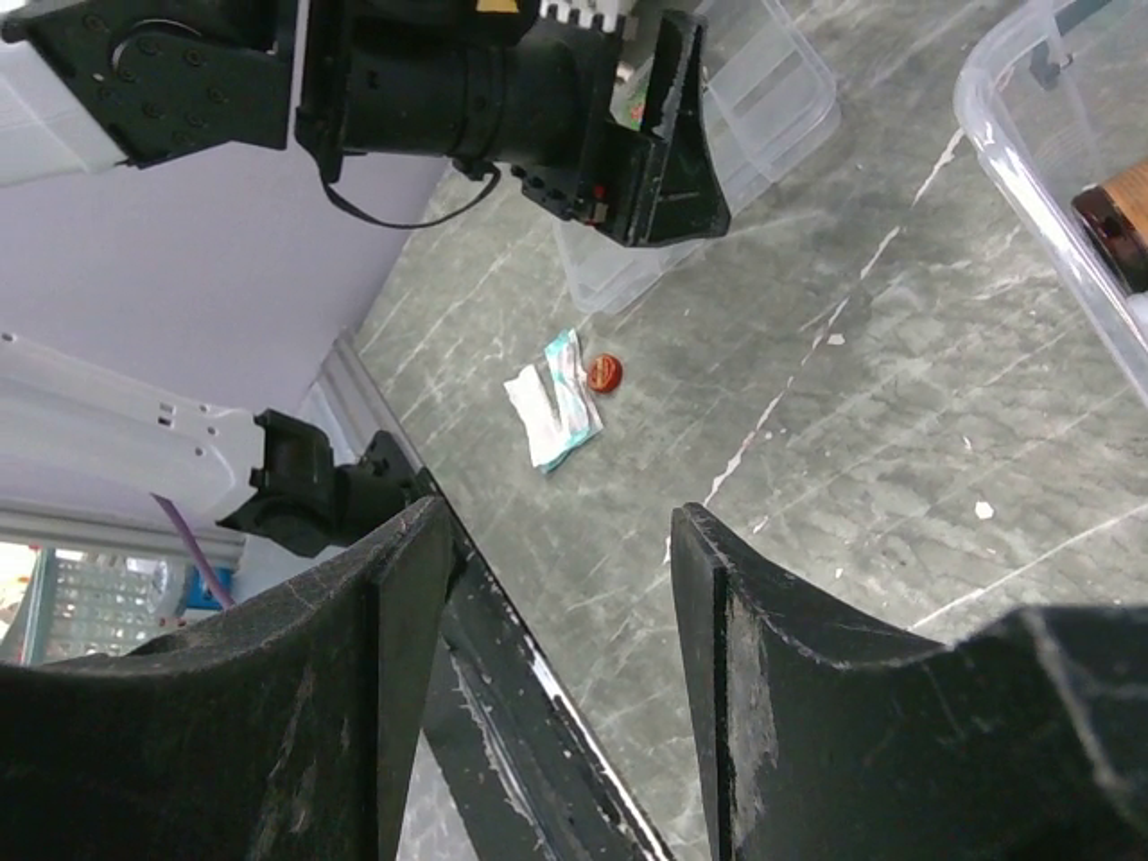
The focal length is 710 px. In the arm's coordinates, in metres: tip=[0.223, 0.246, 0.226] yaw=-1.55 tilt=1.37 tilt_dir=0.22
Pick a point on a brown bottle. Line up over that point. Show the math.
Brown bottle: pixel (1109, 207)
Where the gripper would land: (941, 612)
Offset right in the image ~ 0.099 m
Offset up in the image ~ 0.126 m
Image right, in the arm's axes = (cos(yaw), sin(yaw)) = (cos(-1.55), sin(-1.55)) = (0.021, -1.000)
Image up, in the arm's axes = (-sin(yaw), cos(yaw)) = (1.000, 0.021)
Move = offset right * image right + offset up * image up = 0.099 * (0.021, -1.000) + 0.126 * (1.000, 0.021) = (0.128, -0.096) m
New position = tip + move = (0.223, 0.246) + (0.128, -0.096) = (0.351, 0.150) m
Distance to move = sqrt(0.128**2 + (-0.096)**2) = 0.160 m
Lined up to begin with (within 0.02 m)? 0.160 >= 0.02, so no
